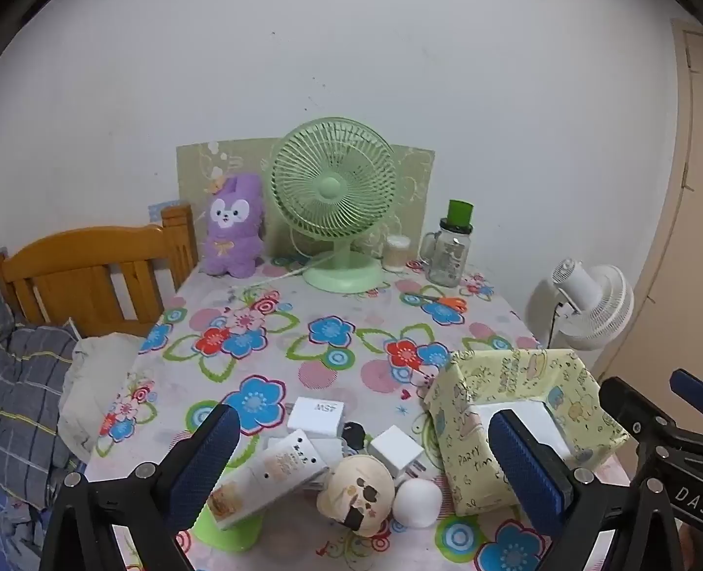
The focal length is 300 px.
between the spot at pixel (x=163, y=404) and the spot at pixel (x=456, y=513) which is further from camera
The spot at pixel (x=163, y=404).
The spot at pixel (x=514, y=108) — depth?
23 inches.
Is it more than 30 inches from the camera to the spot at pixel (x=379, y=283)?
No.
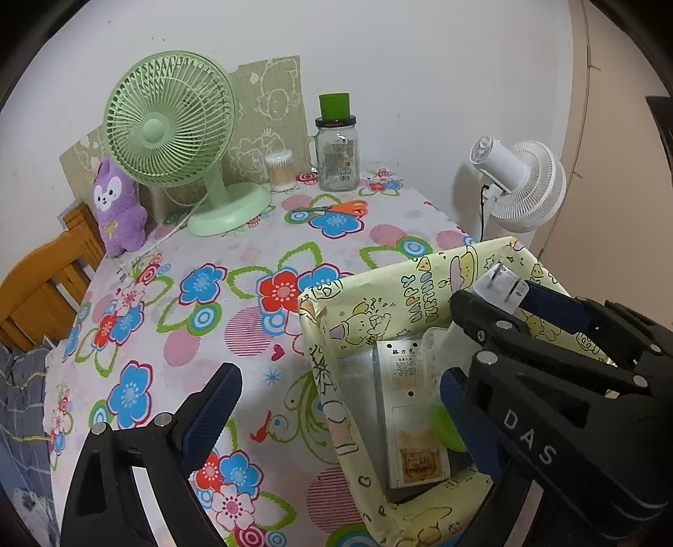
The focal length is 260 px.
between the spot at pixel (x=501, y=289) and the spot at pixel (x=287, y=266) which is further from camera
The spot at pixel (x=287, y=266).
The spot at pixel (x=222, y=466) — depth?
7 inches.
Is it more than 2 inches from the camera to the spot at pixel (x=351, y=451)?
Yes.
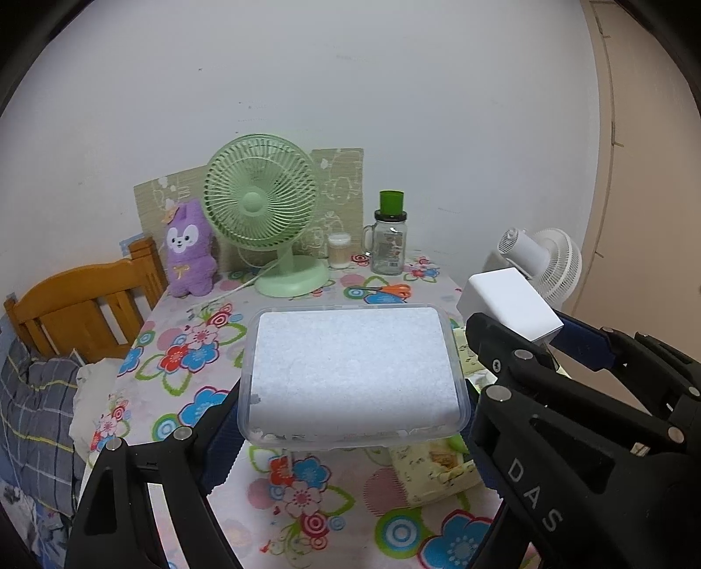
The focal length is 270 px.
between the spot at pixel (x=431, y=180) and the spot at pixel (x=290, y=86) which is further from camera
The spot at pixel (x=431, y=180).
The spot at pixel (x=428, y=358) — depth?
4 inches.
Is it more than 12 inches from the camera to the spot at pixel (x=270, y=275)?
Yes.
